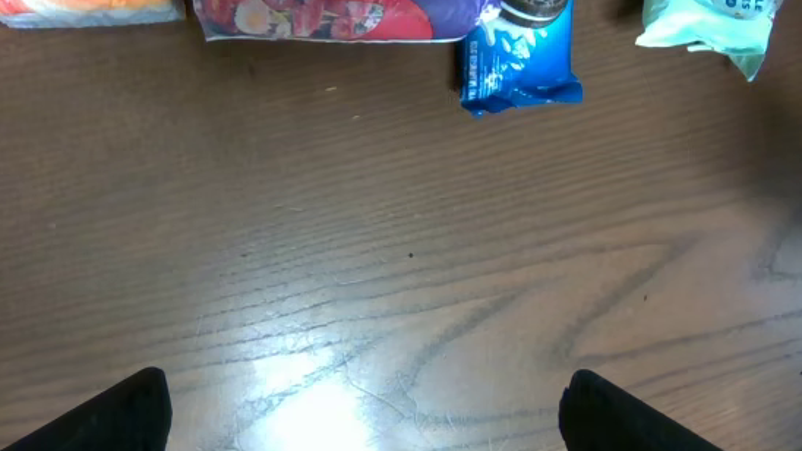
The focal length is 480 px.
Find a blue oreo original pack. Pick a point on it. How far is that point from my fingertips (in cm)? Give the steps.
Where the fingertips would meet: at (359, 396), depth ≈ 9.5 cm
Blue oreo original pack: at (517, 57), depth ≈ 21.7 cm
Forward = object depth − fingertip depth = 21.7 − 9.5 = 12.2 cm
Right of the fingertips ≈ 7.1 cm
Down from the fingertips ≈ -11.2 cm
Total distance = √(forward² + right² + down²) = √(12.2² + 7.1² + (-11.2)²) = 18.0 cm
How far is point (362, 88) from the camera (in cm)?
23.4
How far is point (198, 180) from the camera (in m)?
0.228
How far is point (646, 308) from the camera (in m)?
0.278
